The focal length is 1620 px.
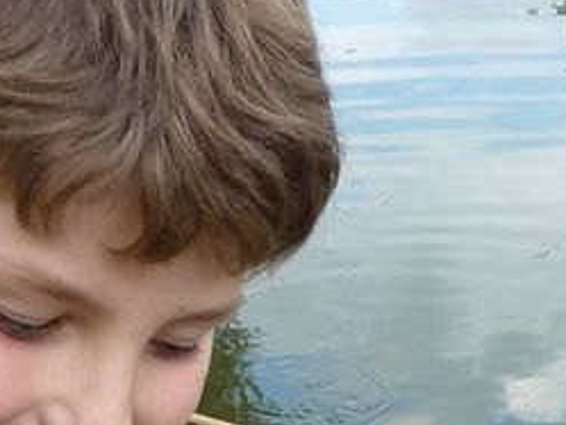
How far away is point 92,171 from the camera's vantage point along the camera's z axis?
0.94 m

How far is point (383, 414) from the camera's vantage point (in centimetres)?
506

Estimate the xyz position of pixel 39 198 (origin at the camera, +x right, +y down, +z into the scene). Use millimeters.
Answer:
(-143, -8, 950)

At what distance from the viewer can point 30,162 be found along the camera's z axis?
0.95 m

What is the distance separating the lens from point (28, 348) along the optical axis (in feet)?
3.26

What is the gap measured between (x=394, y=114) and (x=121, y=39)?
6.44 meters

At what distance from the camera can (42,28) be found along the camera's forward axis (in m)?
0.95

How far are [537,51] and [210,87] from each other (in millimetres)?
7435

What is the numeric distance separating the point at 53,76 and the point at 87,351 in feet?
0.58

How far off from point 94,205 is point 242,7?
0.50 ft

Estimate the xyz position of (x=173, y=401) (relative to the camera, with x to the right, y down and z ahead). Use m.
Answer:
(-0.07, 0.12, 1.05)

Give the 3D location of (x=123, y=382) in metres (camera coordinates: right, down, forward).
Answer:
(-0.10, 0.11, 1.01)

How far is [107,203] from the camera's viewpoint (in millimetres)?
958

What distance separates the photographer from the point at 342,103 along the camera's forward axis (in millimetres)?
7373

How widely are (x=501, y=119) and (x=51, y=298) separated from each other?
6.51 meters

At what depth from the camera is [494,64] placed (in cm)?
811

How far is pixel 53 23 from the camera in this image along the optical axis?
0.95 metres

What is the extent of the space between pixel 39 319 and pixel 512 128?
6385 millimetres
